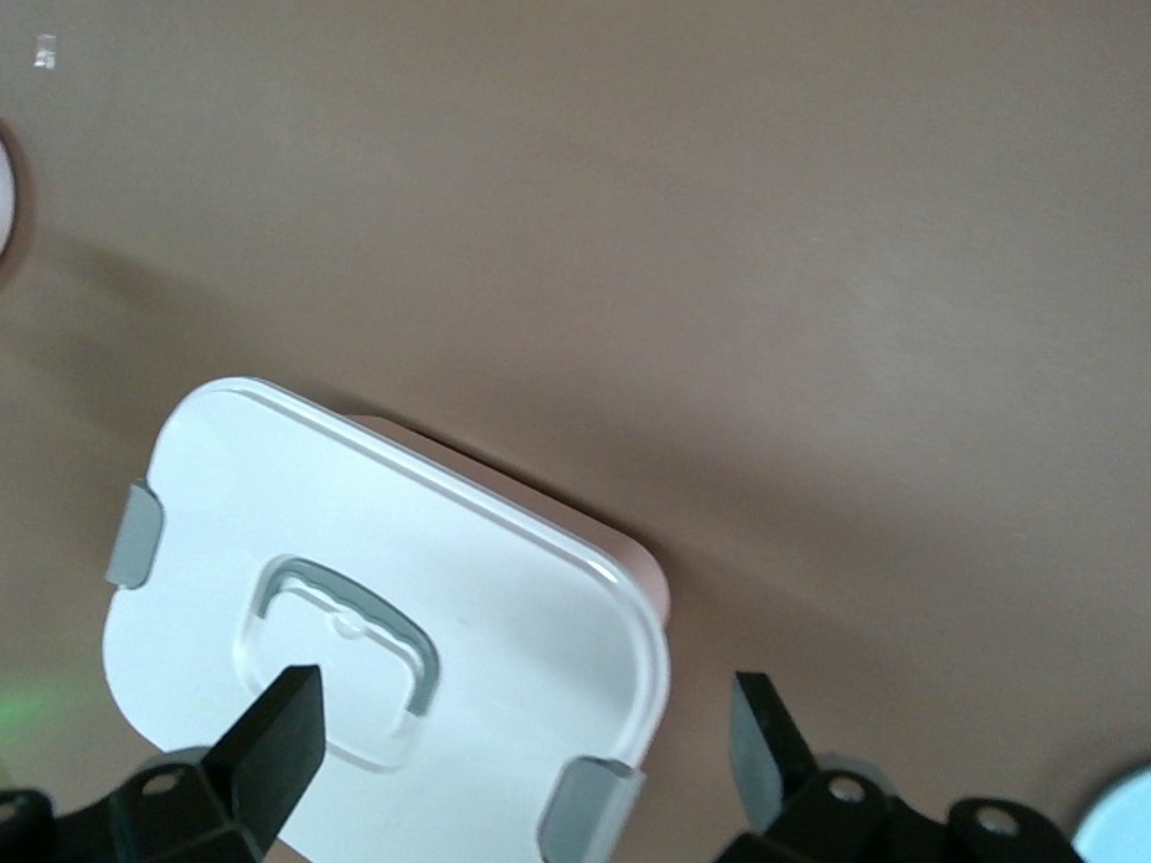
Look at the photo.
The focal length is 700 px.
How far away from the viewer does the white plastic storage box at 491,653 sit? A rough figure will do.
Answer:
35 cm
